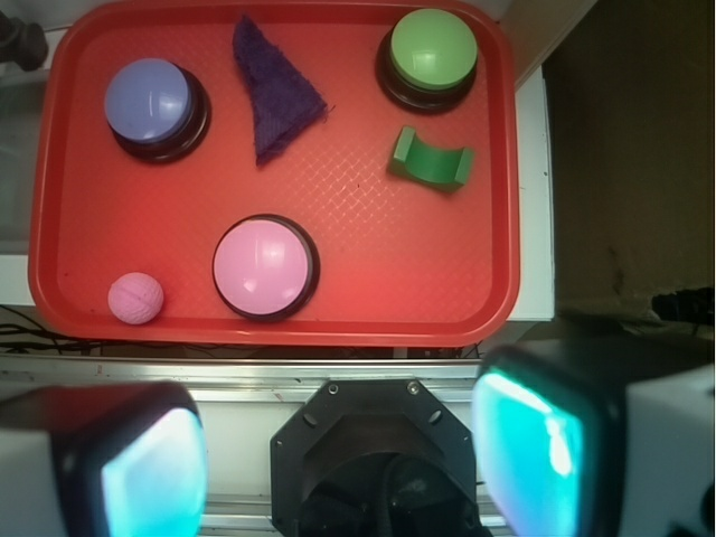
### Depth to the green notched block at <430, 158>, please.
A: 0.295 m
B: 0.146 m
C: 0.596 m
A

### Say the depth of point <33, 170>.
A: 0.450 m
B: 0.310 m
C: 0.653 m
B

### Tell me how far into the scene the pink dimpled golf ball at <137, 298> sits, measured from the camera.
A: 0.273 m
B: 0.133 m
A

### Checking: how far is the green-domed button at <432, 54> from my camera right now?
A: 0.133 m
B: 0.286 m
B

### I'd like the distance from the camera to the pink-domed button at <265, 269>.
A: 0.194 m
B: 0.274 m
B

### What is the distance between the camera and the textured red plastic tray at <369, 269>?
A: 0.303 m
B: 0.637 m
A

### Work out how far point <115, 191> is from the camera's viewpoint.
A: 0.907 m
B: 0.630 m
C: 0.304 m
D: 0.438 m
C

